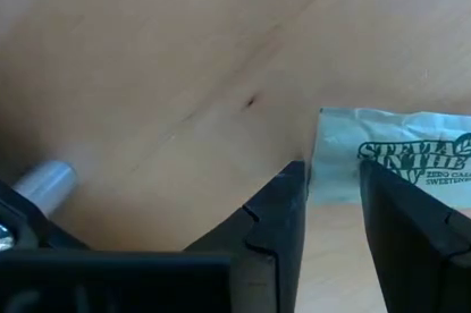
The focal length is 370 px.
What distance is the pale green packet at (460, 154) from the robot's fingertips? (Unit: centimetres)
4.2cm

